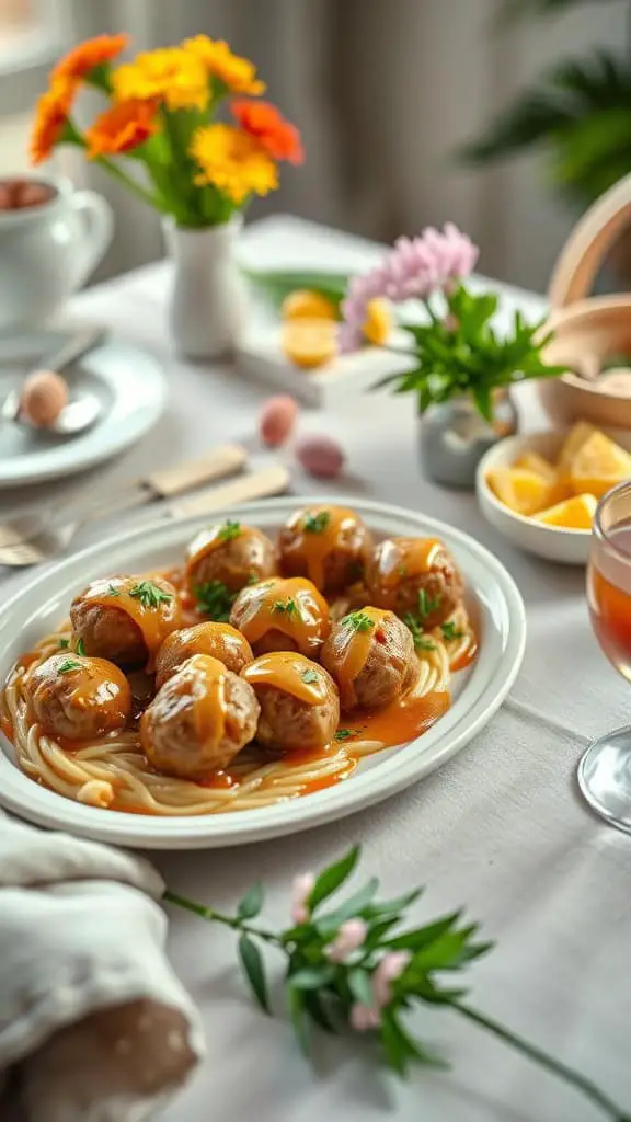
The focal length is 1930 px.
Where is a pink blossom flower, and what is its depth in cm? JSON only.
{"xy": [408, 275], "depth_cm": 109.6}
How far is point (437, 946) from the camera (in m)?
0.764
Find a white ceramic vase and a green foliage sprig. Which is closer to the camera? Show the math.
White ceramic vase: at (206, 289), depth: about 124.6 cm
Green foliage sprig: at (470, 355), depth: about 107.3 cm
Compare the depths: 107.3 < 124.6
Closer: green foliage sprig
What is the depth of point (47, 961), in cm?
75.4
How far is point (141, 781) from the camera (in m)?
0.857
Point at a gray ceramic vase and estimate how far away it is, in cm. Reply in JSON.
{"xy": [461, 437], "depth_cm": 108.9}
